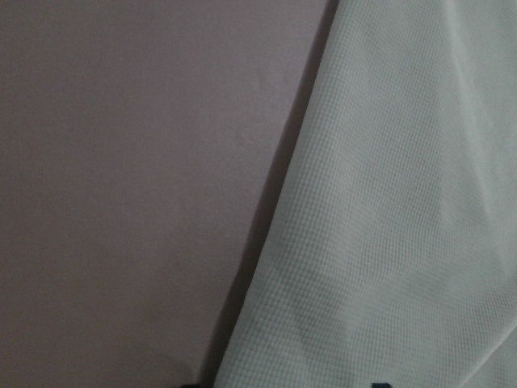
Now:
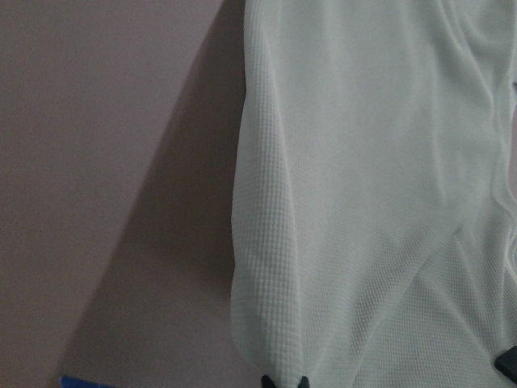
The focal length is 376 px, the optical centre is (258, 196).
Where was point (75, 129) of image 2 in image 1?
[164, 121]
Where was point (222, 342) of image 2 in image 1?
out of view
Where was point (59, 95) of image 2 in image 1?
[148, 75]
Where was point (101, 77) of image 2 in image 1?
[199, 57]
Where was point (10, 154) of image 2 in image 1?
[83, 147]
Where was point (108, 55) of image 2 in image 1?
[209, 30]
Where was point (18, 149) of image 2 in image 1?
[92, 140]
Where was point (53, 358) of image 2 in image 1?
out of view
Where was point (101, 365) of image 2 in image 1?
out of view
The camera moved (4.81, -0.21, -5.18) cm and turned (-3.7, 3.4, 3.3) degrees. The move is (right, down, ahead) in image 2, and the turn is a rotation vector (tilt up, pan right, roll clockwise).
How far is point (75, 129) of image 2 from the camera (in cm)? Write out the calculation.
Same point in image 1: (164, 121)
Lens distortion: small
With the camera's turn undone = (164, 121) rotated by (3.7, -3.4, -3.3) degrees = (133, 100)
Shift in x = 133 − 75 = 58 px
Pixels from centre = 133 − 258 = -125 px
Depth = (focal length × move right − pixels from centre × move ahead) ÷ shift = (376 × 4.81 − (-125) × (-5.18)) ÷ 58 = (1808.56 − 647.5) ÷ 58 = 1161.06 ÷ 58 = 20.0 cm
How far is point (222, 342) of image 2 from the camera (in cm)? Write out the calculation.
Same point in image 1: out of view, so can't triangulate
Estimated depth ≈ 23.3 cm
